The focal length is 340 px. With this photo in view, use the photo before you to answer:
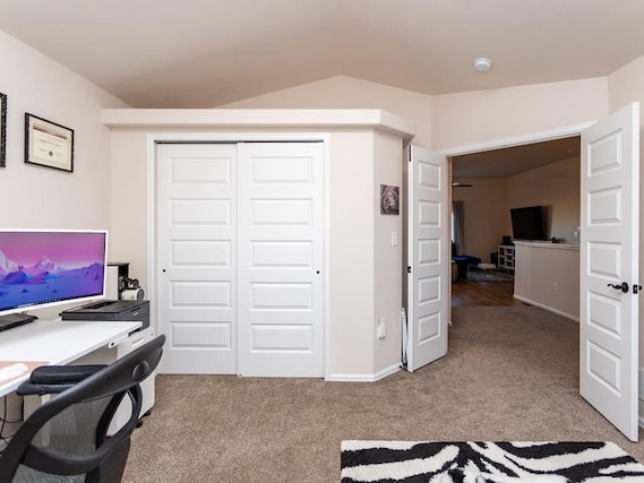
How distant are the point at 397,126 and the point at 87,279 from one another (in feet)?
8.21

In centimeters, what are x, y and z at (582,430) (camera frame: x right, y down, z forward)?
(162, 117, 210)

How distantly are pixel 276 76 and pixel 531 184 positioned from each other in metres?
6.72

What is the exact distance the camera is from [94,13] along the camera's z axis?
1.97 meters

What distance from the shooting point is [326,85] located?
348cm

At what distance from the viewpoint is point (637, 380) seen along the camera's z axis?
2023 mm

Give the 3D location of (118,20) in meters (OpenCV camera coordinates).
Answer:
(-1.22, -1.33, 2.07)

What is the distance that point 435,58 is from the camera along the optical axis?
2770 mm

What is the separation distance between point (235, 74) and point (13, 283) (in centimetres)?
225

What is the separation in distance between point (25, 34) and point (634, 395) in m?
4.12

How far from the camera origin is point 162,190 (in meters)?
2.93

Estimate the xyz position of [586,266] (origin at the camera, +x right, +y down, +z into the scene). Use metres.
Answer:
(1.90, 0.18, 2.41)

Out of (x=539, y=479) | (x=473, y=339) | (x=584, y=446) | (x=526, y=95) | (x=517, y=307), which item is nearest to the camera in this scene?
(x=539, y=479)

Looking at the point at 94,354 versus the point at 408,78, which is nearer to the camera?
the point at 94,354

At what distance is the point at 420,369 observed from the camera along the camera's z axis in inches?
120

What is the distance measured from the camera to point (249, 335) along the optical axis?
2936 millimetres

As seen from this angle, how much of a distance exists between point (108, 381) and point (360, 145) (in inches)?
95.8

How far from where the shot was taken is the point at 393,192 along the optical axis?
9.80ft

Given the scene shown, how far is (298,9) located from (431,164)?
1.69m

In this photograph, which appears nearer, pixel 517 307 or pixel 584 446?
pixel 584 446

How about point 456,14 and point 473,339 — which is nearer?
point 456,14

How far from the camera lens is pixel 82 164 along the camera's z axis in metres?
2.56

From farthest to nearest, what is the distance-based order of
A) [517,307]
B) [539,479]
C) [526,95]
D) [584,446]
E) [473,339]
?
1. [517,307]
2. [473,339]
3. [526,95]
4. [584,446]
5. [539,479]
